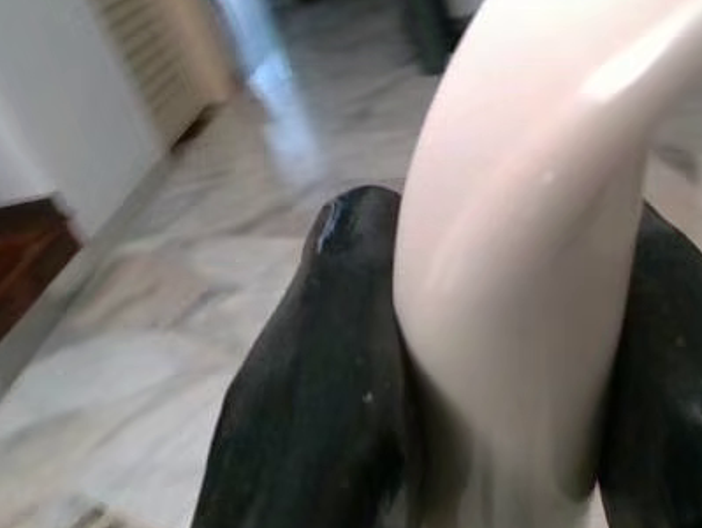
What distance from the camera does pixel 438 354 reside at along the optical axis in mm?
62

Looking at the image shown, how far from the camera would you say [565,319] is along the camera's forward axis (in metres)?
0.058

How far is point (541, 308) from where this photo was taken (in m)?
0.057

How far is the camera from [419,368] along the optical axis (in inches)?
2.51

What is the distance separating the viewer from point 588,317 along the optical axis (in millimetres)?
59

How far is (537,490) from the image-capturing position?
0.070 meters

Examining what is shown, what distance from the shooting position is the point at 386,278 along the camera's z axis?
0.067 metres

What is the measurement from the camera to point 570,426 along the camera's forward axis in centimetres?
6.6

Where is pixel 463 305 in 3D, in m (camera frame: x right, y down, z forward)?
(0.009, 0.003, 0.058)

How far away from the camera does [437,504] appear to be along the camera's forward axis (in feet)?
0.231
